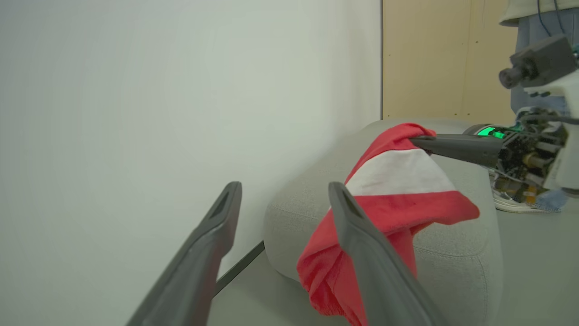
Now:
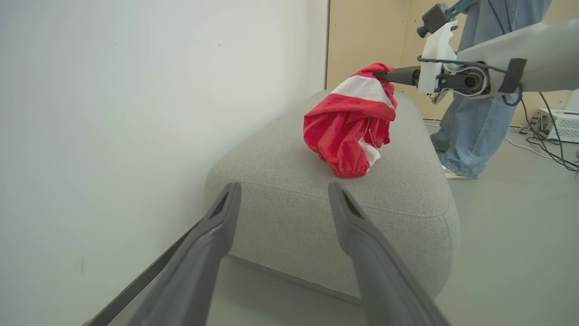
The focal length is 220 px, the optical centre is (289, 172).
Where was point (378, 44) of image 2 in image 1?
[434, 70]
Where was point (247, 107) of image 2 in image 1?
[302, 144]
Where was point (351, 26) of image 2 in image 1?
[404, 57]
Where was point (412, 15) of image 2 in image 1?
[472, 36]
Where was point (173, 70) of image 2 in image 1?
[244, 123]
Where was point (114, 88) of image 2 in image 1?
[204, 142]
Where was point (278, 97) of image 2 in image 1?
[331, 131]
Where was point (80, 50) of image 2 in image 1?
[185, 118]
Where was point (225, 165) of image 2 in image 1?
[281, 198]
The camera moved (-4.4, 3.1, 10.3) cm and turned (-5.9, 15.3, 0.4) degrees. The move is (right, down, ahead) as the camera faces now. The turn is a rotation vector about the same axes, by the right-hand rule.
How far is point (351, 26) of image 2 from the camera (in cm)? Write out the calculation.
Match in image 1: (404, 57)
Lens distortion: small
Without the rotation = (404, 57) rotated by (5.9, -15.3, -0.4) degrees = (340, 39)
Disparity in y = 39 - 26 = 13 px
Pixels from centre = 39 - 172 = -133 px
Depth = (focal length · move down - pixels from centre · move ahead) / disparity = (220 · 3.1 - (-133) · 10.3) / 13 = (682 - (-1369.9)) / 13 = 2051.9 / 13 = 157.8 cm
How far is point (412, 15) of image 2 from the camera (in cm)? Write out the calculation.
Match in image 1: (472, 36)
Lens distortion: too large to triangulate
Depth ≈ 147.5 cm
